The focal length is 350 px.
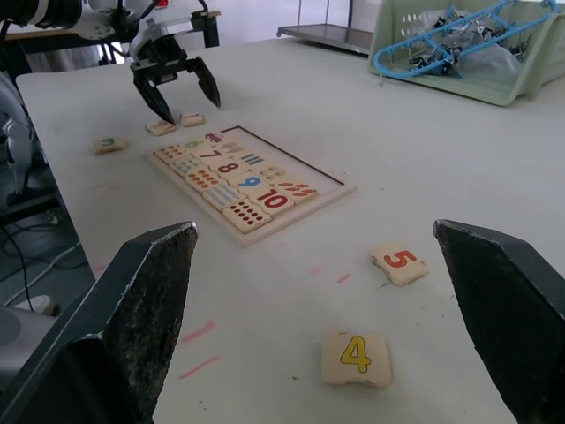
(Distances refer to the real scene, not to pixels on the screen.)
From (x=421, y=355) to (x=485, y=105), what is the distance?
42.7 cm

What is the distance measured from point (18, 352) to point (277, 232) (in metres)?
0.299

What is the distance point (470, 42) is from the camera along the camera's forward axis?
1.861ft

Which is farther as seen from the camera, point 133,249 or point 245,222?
point 245,222

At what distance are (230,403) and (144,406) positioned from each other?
0.398ft

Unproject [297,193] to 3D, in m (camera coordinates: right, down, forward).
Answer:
(0.015, -0.015, 0.314)

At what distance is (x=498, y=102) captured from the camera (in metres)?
0.476

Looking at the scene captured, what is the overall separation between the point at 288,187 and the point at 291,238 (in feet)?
0.214

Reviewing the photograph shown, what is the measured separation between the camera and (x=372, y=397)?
0.570ft

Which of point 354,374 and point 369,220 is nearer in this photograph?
point 354,374

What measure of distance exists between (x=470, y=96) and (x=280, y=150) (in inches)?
12.39

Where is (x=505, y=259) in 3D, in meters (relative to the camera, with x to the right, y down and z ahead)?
(0.047, 0.010, 0.072)

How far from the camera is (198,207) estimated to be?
1.012 ft

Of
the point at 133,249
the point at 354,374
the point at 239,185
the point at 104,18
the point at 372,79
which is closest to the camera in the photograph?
the point at 133,249

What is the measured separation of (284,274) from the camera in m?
0.243

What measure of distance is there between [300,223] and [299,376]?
0.130 metres

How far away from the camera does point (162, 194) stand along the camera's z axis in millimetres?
326

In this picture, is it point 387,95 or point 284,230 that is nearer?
point 284,230

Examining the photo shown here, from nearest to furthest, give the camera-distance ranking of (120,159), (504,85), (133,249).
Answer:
1. (133,249)
2. (120,159)
3. (504,85)

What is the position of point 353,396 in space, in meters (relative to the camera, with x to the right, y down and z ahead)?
(0.037, 0.094, 0.174)

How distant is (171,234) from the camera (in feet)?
0.283

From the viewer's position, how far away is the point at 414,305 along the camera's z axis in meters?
0.218

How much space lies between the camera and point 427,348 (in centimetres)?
19.4
